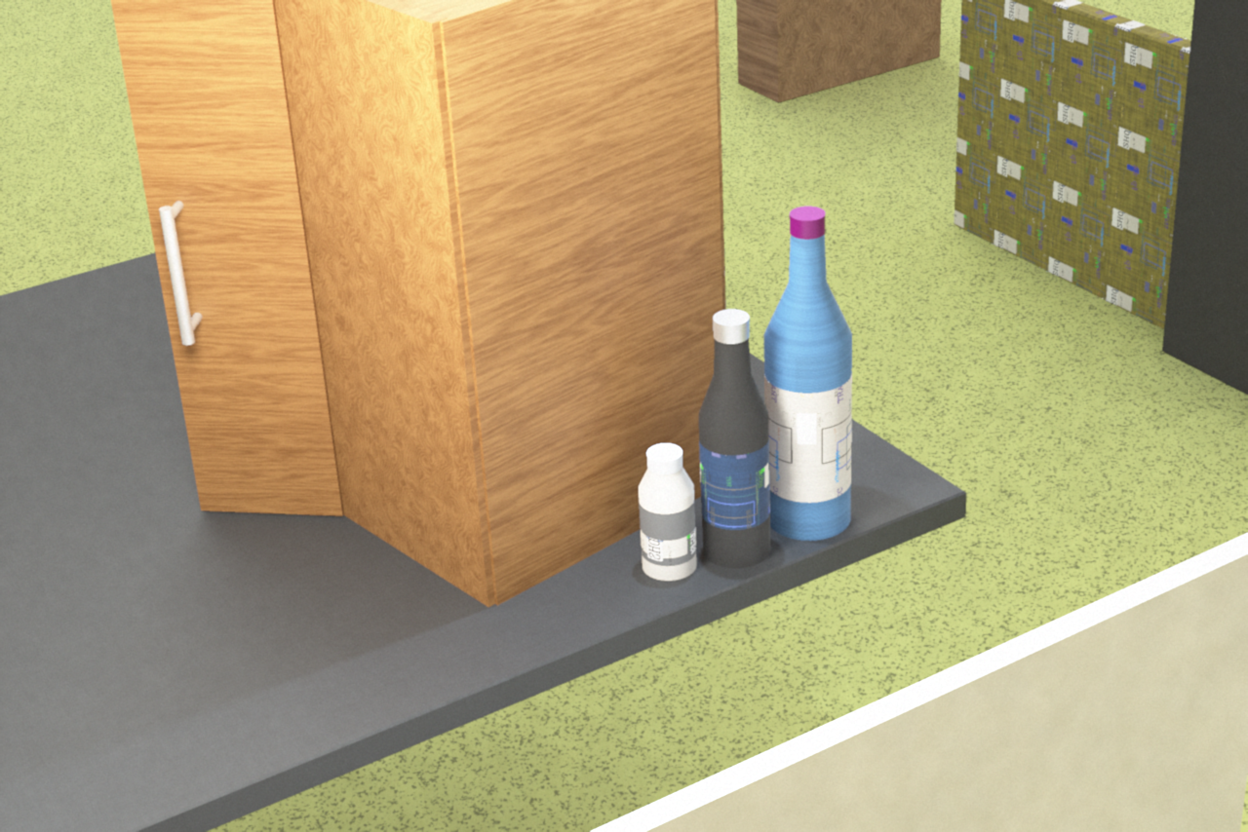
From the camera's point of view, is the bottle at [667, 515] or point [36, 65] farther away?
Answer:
point [36, 65]
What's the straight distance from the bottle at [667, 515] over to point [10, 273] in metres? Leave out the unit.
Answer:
2.6
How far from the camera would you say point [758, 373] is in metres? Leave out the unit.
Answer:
2.1
